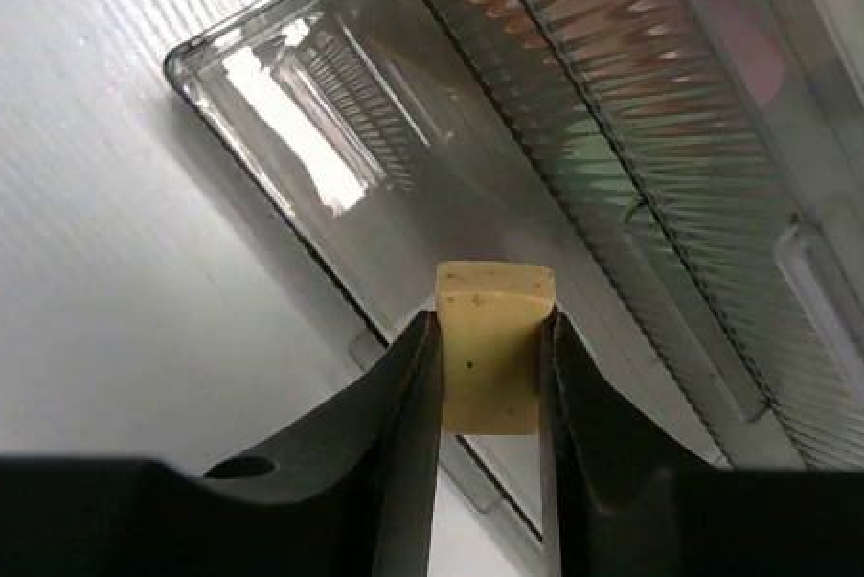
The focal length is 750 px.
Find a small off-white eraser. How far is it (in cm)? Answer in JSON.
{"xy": [493, 307], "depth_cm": 14.0}
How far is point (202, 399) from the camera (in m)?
0.24
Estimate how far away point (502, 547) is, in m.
0.29
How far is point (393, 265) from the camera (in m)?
0.26
